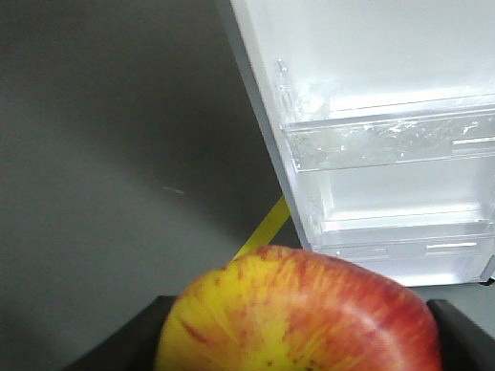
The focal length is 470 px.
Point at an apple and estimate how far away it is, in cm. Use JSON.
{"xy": [296, 354], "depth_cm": 9.5}
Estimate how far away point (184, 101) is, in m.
1.52
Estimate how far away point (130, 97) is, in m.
1.56
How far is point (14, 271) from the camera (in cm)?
130.6
